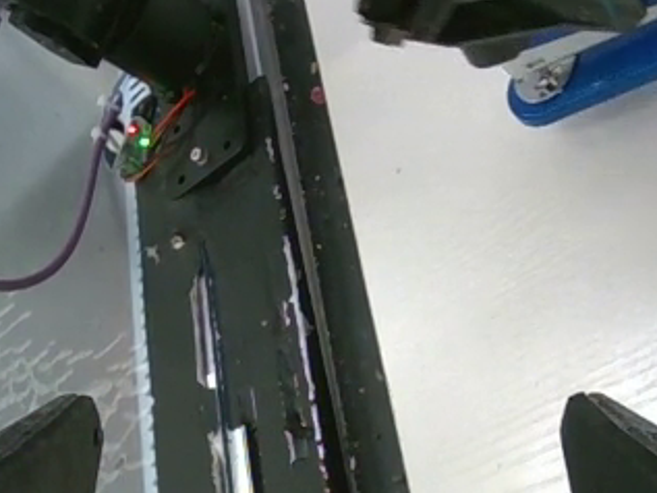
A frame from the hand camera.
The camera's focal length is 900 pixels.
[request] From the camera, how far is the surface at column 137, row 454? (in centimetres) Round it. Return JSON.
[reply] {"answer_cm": 50}
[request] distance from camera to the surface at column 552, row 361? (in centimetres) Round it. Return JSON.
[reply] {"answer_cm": 35}
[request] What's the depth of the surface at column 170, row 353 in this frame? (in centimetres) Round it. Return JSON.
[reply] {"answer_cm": 51}
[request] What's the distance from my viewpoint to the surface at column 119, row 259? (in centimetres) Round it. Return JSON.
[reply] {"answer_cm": 58}
